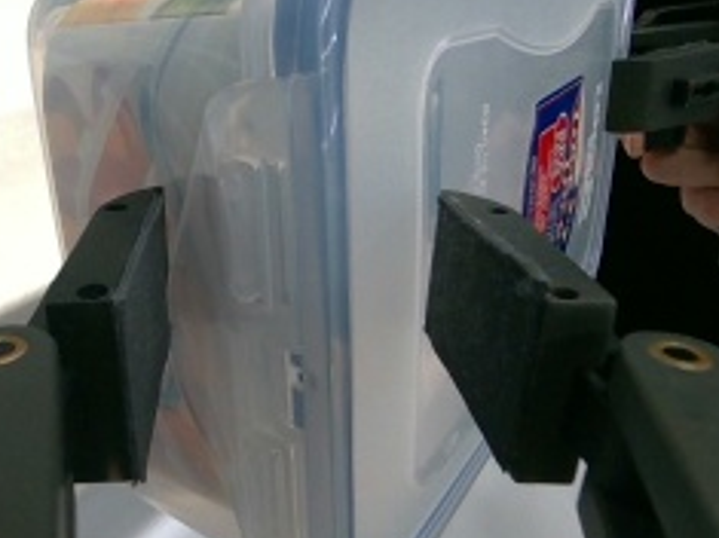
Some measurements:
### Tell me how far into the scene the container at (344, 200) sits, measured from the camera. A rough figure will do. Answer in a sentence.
Its depth is about 11 centimeters.

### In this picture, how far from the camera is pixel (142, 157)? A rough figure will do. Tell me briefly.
14 centimeters, roughly.

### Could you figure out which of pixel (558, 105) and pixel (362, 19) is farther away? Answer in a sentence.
Pixel (558, 105) lies farther out.

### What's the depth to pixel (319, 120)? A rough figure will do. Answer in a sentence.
That's 10 centimeters.

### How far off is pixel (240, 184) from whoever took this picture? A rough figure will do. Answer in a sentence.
That's 12 centimeters.

